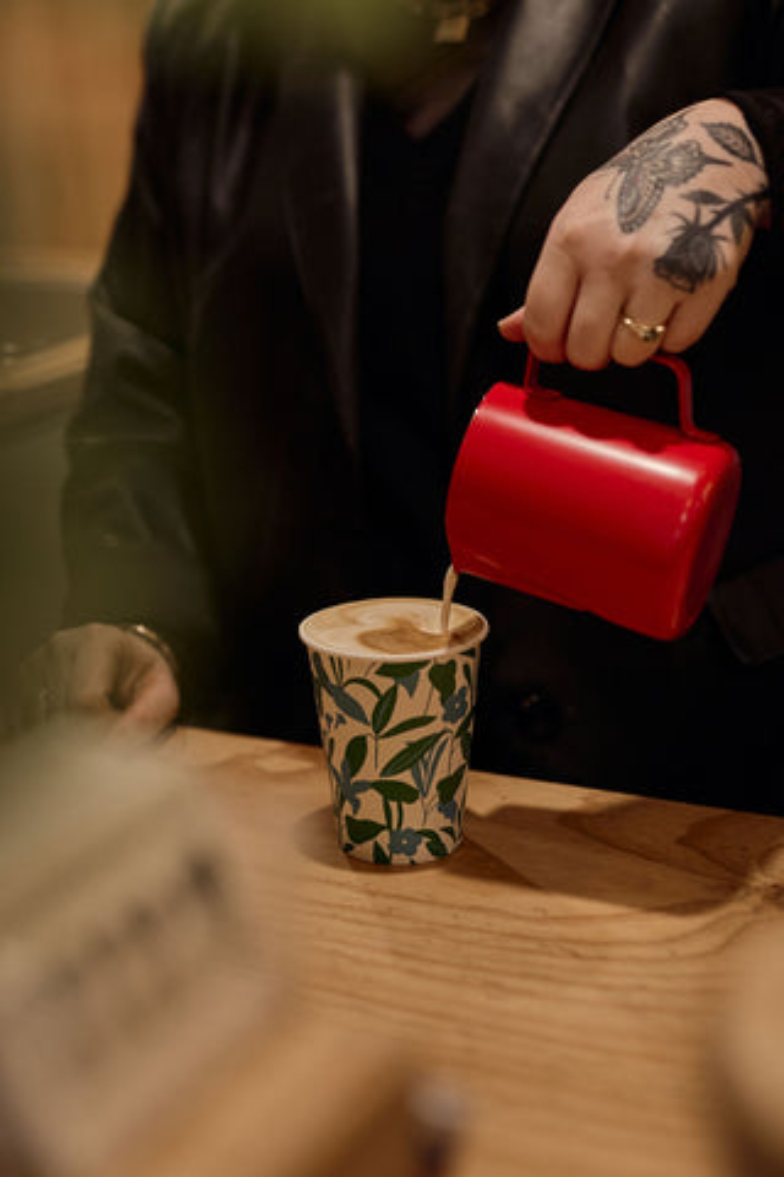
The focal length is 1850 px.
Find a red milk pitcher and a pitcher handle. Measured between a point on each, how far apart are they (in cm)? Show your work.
Red milk pitcher: pixel (594, 503), depth ~ 70.2 cm
Pitcher handle: pixel (655, 359), depth ~ 73.3 cm
Offset in the image plane ~ 6.5 cm
Depth offset = 73.3 - 70.2 = 3.1 cm
Straight-line distance = sqrt(offset in the image plane**2 + depth offset**2) = sqrt(6.5**2 + 3.1**2) = 7.2 cm
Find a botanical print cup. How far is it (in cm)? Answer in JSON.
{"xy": [395, 722], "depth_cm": 73.0}
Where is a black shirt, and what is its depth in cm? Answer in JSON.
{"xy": [405, 344], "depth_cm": 98.9}
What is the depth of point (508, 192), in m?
0.922
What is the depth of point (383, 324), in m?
0.994
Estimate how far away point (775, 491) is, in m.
0.934
